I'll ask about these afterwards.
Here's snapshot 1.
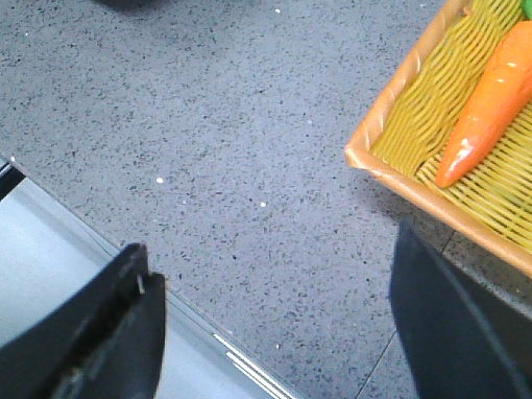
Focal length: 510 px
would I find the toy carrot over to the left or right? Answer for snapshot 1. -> right
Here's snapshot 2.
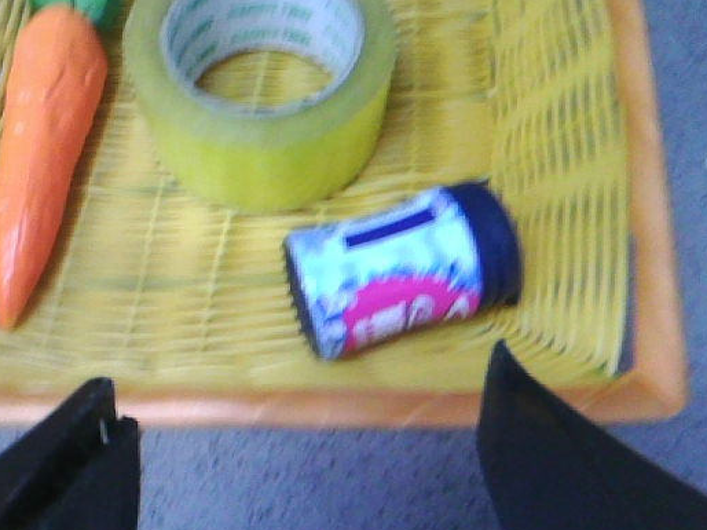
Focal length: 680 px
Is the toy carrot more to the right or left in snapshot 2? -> left
